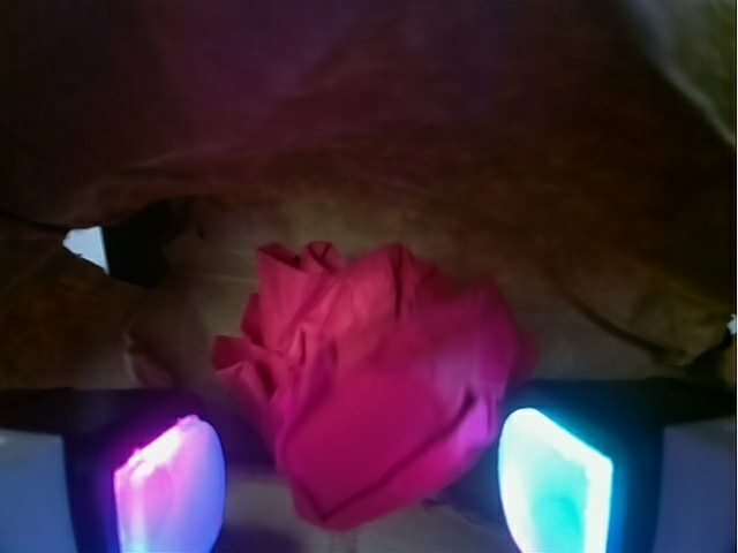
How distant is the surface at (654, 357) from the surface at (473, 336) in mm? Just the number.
77
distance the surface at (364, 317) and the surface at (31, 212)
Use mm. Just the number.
55
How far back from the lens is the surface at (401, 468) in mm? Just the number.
56
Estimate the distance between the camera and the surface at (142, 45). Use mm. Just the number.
49
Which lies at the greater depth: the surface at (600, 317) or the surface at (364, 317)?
surface at (600, 317)
